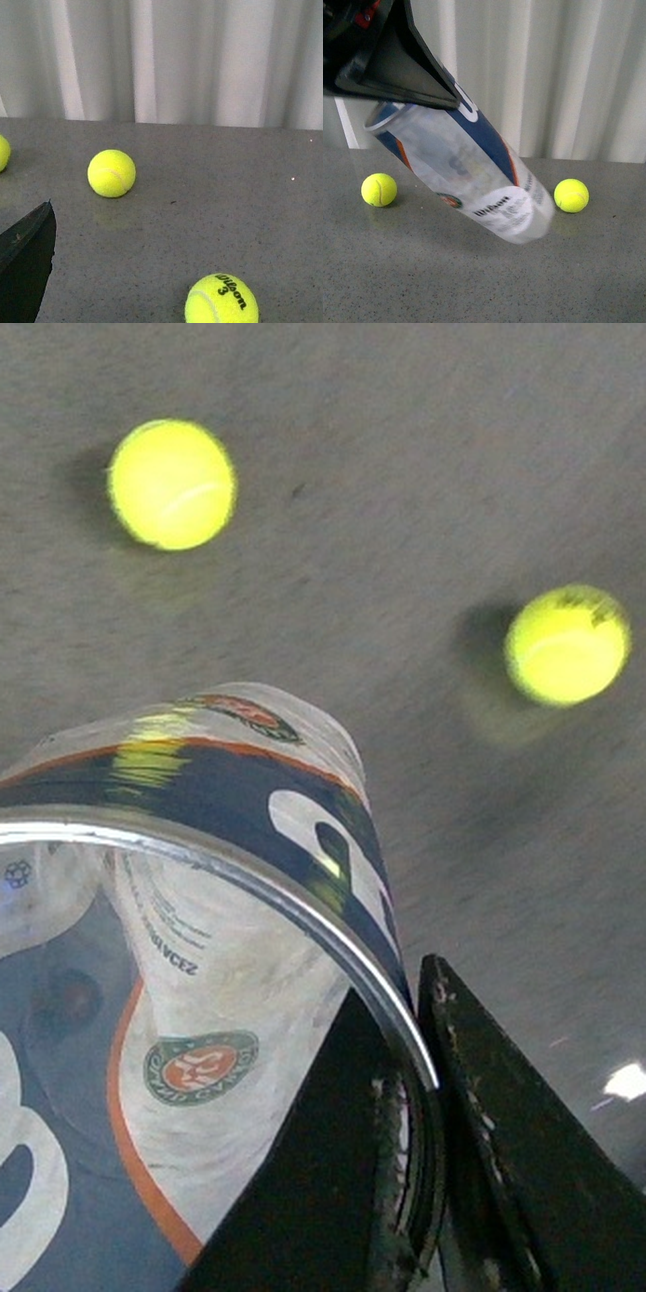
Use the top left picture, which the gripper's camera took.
The Euclidean distance from the gripper fingertips to the ball seen at [220, 312] is 25.1cm.
